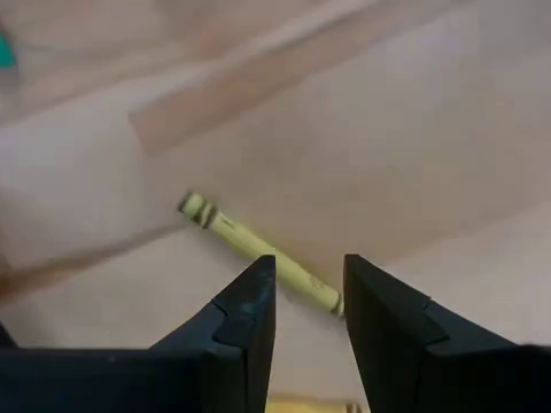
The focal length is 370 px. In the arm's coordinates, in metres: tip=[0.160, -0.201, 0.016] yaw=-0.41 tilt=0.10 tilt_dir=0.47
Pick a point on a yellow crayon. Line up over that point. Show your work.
Yellow crayon: pixel (254, 246)
Spot straight below the gripper: (300, 241)
Offset right in the picture ≈ -0.017 m
Offset up in the picture ≈ 0.000 m
Picture right, in the arm's axes = (cos(yaw), sin(yaw)) = (cos(-0.41), sin(-0.41)) = (0.917, -0.399)
Picture up, in the arm's axes = (-sin(yaw), cos(yaw)) = (0.399, 0.917)
Move = offset right × picture right + offset up × picture up = -0.017 × (0.917, -0.399) + 0.000 × (0.399, 0.917) = (-0.016, 0.007) m
Target = tip + move = (0.160, -0.201) + (-0.016, 0.007) = (0.144, -0.194) m
Length of the move = √((-0.016)² + 0.007²) = 0.017 m
Lined up before the move (within 0.02 m)? 0.017 < 0.02, so yes
